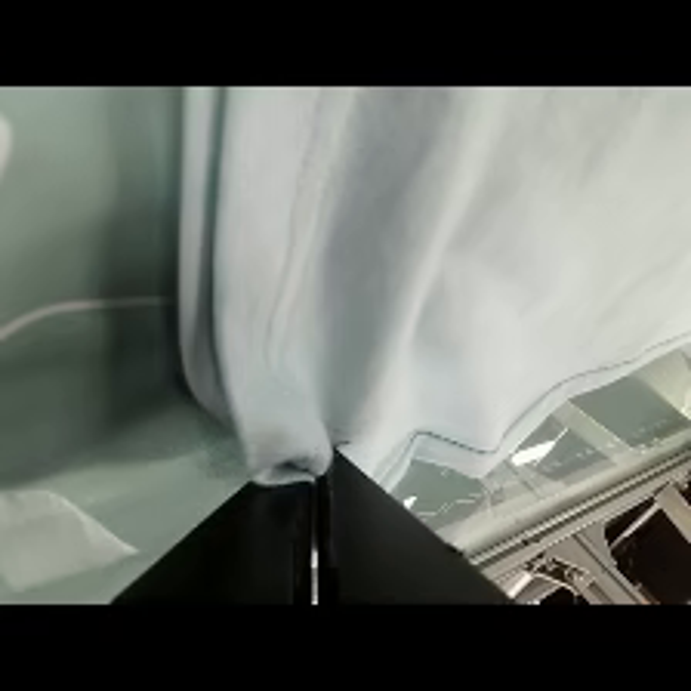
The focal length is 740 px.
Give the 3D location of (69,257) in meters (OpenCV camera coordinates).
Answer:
(-0.035, -0.014, 0.104)

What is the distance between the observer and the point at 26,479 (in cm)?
13.0

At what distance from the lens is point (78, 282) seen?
0.108 meters

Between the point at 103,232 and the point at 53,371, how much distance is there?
1.02 inches

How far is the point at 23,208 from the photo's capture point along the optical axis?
95mm

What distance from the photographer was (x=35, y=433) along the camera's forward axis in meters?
0.124

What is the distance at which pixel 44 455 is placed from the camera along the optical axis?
12.8 cm

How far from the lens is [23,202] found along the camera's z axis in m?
0.094

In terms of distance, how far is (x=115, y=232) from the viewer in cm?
10.5

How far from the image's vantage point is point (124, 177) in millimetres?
100

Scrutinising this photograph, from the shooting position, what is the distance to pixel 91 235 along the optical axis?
0.340ft

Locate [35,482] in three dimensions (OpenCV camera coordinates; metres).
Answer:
(-0.051, 0.022, 0.132)

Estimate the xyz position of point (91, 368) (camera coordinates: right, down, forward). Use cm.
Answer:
(-3.8, 0.2, 12.1)
